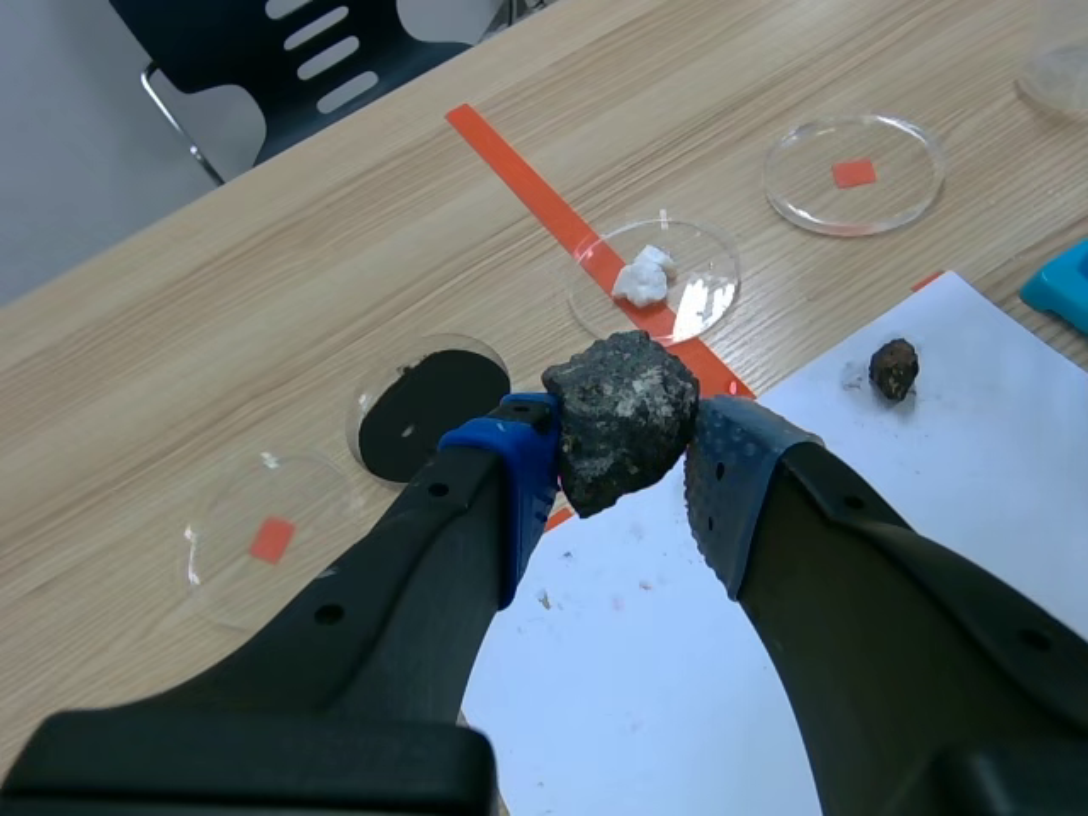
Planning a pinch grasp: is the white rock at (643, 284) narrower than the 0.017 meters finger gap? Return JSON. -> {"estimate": false}
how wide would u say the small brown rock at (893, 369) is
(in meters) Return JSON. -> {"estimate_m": 0.022}
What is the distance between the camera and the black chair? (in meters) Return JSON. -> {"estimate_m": 1.039}
